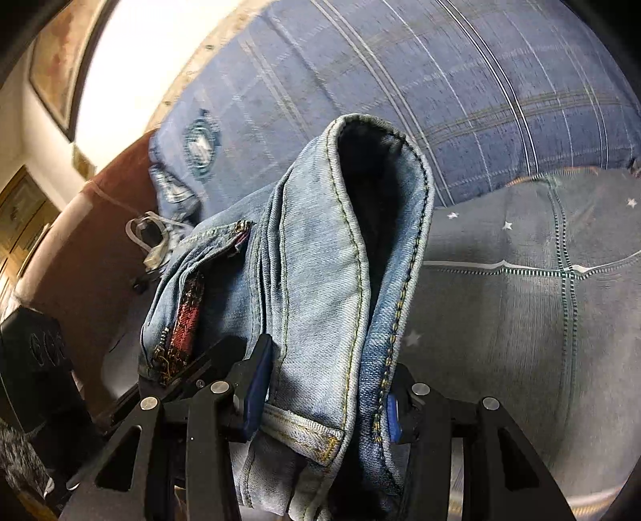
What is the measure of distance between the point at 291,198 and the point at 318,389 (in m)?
0.088

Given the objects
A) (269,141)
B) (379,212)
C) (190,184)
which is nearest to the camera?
(379,212)

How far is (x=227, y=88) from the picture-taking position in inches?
13.53

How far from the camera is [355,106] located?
29.2cm

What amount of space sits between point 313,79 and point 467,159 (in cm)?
25.2

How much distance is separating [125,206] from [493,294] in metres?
0.857

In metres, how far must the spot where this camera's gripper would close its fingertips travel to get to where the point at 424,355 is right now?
0.112

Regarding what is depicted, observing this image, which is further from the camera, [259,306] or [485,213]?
[485,213]

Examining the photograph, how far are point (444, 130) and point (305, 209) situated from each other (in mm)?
285

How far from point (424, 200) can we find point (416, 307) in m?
0.158

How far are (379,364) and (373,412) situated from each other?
1.8 cm

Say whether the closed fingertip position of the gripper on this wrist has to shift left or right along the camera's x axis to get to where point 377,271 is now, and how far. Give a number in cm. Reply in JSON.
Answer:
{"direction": "right", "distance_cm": 2.3}

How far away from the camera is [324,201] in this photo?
10.1 centimetres

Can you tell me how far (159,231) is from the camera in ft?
1.869

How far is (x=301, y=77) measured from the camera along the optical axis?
0.292m

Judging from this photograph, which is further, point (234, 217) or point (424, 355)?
point (424, 355)

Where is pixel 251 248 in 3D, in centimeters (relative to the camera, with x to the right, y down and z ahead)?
(-3.9, -1.5, 13.9)

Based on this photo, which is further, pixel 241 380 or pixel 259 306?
pixel 259 306

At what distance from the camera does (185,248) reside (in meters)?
0.167

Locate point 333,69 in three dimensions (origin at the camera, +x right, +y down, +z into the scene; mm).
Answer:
(21, -296, 269)

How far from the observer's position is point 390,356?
79mm

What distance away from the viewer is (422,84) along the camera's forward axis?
0.775 feet

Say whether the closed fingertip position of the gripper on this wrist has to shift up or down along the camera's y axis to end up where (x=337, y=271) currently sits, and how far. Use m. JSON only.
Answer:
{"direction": "up", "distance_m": 0.037}

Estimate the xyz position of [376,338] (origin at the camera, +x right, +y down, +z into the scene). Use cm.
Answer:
(2.0, 2.3, 8.3)

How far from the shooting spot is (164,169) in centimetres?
50.5

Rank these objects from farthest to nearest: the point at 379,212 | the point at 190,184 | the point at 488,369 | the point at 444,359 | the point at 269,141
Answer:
1. the point at 190,184
2. the point at 269,141
3. the point at 444,359
4. the point at 488,369
5. the point at 379,212

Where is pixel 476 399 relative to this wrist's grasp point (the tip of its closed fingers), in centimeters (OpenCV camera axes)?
(11.5, 5.5, 0.8)
